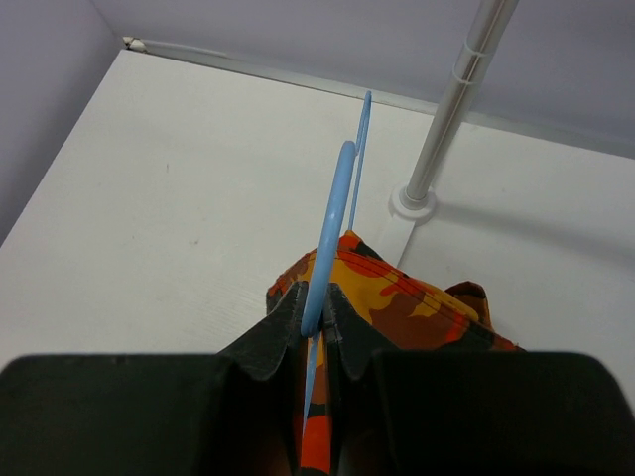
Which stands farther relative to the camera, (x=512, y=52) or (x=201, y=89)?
(x=201, y=89)

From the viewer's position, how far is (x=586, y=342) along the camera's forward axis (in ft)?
1.44

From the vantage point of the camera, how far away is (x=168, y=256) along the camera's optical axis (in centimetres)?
53.5

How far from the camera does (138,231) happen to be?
0.55 meters

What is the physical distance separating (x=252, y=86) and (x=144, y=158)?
20.2cm

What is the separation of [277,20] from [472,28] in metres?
0.38

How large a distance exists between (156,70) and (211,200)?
0.910 ft

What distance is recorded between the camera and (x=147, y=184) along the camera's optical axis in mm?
579

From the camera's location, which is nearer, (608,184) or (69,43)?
(608,184)

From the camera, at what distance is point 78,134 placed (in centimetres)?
62.9

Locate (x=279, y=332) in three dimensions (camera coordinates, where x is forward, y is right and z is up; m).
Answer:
(0.093, -0.008, -0.023)

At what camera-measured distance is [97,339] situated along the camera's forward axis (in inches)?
19.96

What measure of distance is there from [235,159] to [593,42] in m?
0.46

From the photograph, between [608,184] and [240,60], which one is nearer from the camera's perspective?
[608,184]

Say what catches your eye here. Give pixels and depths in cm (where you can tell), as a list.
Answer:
- hanger [335,198]
- trousers [417,297]: 29.1 cm

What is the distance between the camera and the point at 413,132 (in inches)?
21.86

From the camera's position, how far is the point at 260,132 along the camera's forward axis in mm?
587

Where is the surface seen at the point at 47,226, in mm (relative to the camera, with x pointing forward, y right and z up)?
(575, -397, 15)
